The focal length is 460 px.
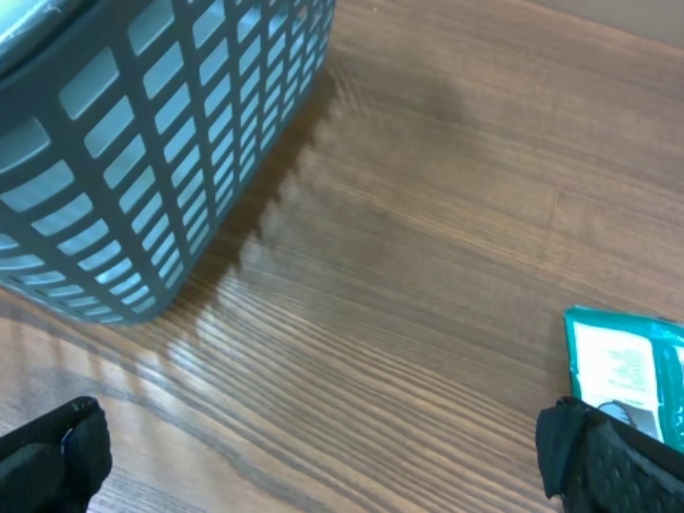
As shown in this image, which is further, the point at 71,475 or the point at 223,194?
the point at 223,194

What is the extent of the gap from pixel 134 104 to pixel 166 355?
22.1 cm

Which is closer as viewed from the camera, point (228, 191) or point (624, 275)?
point (228, 191)

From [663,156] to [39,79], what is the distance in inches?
21.80

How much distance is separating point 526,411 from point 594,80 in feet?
1.28

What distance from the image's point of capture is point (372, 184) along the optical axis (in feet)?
1.44

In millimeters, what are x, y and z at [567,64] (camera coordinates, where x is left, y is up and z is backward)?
(-261, 222, -538)

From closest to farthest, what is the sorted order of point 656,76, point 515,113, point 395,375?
point 395,375, point 515,113, point 656,76

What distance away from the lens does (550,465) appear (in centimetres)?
9.8

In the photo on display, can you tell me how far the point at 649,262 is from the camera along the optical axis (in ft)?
1.39

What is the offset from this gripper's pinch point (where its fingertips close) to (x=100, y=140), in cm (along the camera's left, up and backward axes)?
(9.1, 7.9, -8.1)

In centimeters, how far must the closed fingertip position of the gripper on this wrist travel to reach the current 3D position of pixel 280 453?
25.9

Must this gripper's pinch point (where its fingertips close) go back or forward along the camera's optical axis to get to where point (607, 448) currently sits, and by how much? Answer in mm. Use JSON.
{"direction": "back", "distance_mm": 17}

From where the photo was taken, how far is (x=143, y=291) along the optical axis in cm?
29.1

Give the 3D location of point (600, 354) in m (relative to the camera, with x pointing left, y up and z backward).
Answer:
(-0.202, -0.076, -0.364)

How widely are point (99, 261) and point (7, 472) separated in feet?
0.59

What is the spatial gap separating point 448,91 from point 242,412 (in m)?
0.38

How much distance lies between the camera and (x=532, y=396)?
361mm

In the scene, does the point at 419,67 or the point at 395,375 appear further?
the point at 419,67

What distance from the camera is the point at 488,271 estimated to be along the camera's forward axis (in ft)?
1.33

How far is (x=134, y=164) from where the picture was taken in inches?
8.13

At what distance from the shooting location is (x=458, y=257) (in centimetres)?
41.1

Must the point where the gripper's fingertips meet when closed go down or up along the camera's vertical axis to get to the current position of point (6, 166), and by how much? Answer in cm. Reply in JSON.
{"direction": "up", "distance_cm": 6.4}

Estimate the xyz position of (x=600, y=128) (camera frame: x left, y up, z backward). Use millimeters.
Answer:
(-275, 136, -496)

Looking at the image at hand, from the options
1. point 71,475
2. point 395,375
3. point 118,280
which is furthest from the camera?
point 395,375

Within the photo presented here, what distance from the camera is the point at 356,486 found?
32.2 cm

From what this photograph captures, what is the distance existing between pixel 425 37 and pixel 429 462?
453 mm
